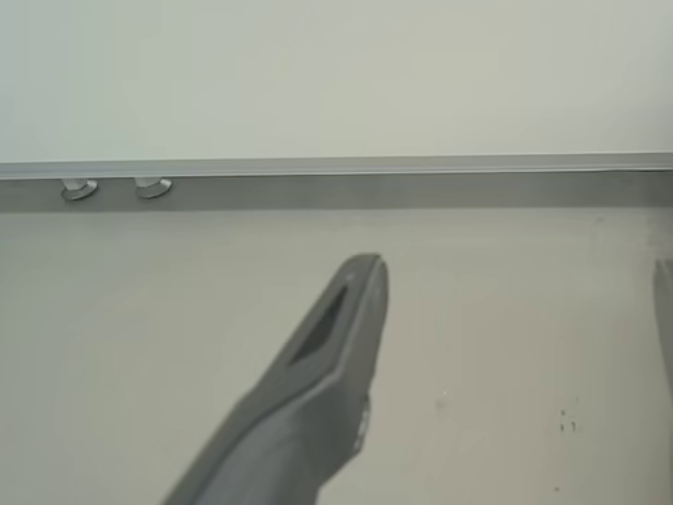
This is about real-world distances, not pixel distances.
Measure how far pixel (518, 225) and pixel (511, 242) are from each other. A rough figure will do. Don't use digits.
Twenty-five millimetres
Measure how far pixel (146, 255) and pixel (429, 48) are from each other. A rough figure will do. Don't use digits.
Three hundred forty-seven millimetres
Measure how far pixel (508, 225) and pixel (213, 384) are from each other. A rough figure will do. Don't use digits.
Two hundred ninety-five millimetres
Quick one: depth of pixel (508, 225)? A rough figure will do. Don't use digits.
Six hundred thirty millimetres
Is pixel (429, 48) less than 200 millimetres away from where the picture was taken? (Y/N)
N
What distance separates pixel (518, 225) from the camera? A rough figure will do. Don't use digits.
Six hundred twenty-seven millimetres
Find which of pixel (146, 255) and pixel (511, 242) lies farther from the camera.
Pixel (146, 255)
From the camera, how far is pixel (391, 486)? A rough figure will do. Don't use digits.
Four hundred sixty-three millimetres
